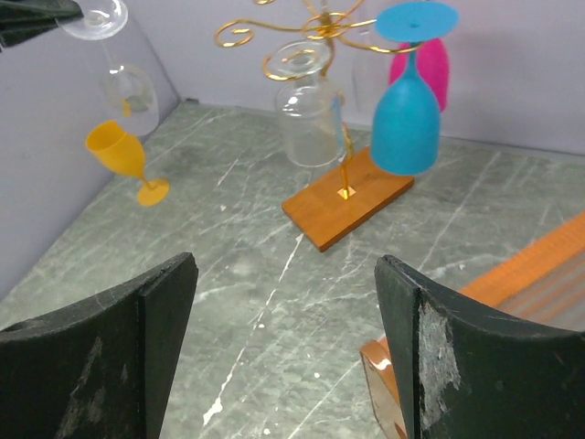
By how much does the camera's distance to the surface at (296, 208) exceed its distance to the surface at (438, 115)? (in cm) roughly 24.5 cm
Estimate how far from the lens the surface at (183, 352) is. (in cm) roughly 54.9 cm
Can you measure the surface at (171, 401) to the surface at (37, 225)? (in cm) roughly 49.0 cm
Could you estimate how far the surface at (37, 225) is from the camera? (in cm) roughly 73.5 cm
